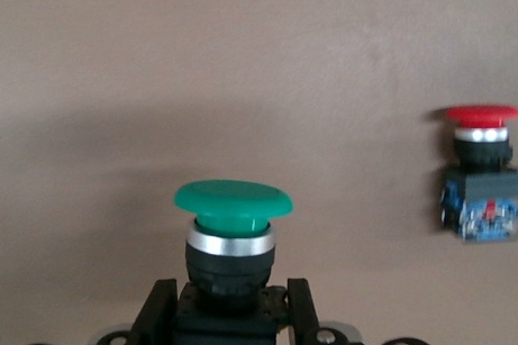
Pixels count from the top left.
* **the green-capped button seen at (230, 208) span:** 3 cm
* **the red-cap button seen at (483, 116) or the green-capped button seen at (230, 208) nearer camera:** The green-capped button
